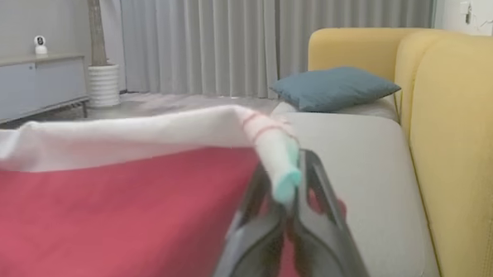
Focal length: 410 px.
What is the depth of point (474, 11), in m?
2.019
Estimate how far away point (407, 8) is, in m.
3.633
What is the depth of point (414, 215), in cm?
83.8
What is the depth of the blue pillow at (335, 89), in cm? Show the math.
True size ≈ 50.9 cm
Edges: (281, 97), (392, 81)
Size in pixels = √((392 − 281)² + (97 − 81)²) = 112 px
Depth = focal length × true size / size in pixels = 410 × 50.9 / 112 = 186.3 cm
